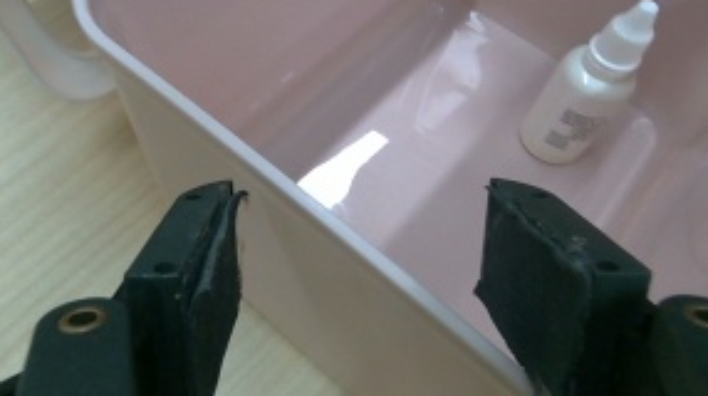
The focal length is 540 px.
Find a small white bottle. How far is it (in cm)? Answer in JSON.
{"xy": [587, 92], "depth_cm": 21.6}
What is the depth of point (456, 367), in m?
0.086
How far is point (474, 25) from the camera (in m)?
0.299
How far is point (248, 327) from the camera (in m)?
0.208
